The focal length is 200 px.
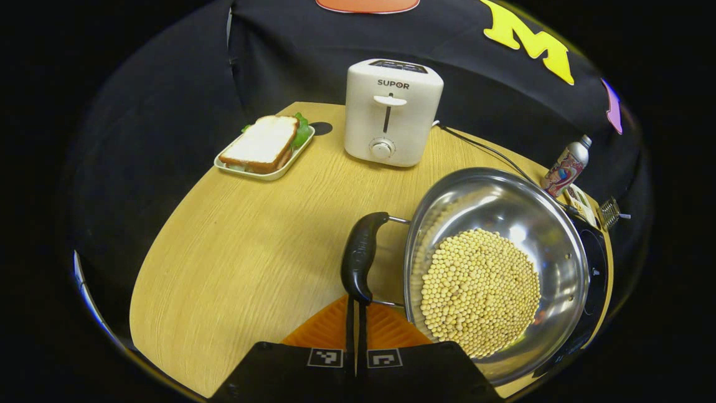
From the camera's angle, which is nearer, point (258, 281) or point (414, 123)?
point (258, 281)

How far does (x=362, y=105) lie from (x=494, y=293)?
11.59 inches

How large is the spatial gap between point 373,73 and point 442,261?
0.25 meters

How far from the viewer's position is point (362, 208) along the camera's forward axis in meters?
0.24

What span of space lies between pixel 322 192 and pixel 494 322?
0.898ft

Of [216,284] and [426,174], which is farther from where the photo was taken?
[426,174]

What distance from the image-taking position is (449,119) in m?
0.47

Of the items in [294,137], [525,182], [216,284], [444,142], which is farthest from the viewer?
[444,142]

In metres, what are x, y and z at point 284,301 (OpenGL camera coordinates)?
(-0.071, -0.107, -0.158)

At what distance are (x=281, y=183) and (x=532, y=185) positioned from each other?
34.1 centimetres

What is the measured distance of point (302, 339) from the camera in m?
0.08

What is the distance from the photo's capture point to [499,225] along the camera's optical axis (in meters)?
0.21

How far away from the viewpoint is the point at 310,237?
20.7cm

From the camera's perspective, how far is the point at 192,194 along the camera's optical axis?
234mm

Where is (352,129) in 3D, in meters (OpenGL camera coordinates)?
(-0.008, 0.110, -0.253)

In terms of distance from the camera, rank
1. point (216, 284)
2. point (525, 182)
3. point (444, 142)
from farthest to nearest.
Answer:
point (444, 142), point (525, 182), point (216, 284)

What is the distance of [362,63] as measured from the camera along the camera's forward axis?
209mm

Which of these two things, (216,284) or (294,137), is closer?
(216,284)

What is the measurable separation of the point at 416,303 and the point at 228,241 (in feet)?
0.72

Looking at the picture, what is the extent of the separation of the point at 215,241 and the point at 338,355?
21.2 centimetres

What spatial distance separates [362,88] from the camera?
0.20 m

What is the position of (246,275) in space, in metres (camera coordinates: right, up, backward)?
(-0.117, -0.085, -0.171)

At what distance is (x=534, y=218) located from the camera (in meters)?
0.19
